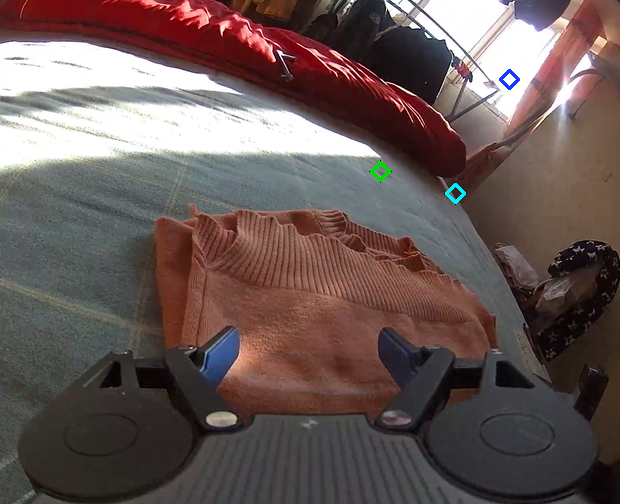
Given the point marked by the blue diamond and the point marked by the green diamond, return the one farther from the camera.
The point marked by the blue diamond

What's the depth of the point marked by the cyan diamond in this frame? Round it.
About 208cm

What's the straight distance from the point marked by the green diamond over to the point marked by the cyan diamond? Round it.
About 176cm

